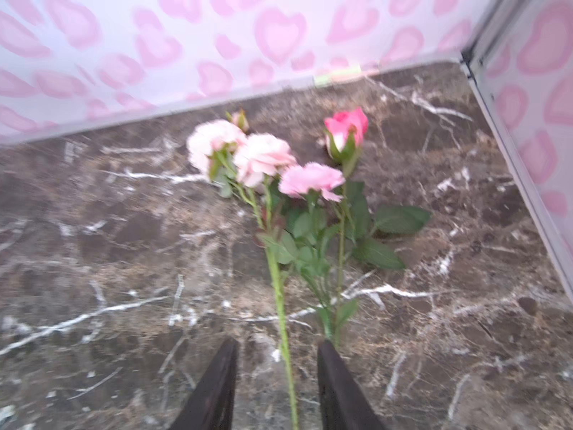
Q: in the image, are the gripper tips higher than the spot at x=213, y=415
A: Yes.
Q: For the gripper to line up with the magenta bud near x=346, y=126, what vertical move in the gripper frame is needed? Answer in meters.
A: 0.049 meters up.
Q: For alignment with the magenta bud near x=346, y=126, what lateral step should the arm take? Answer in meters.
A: 0.082 meters to the right.
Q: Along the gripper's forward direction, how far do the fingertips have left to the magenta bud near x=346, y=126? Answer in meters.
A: 0.237 meters.
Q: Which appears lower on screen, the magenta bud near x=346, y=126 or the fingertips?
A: The fingertips.
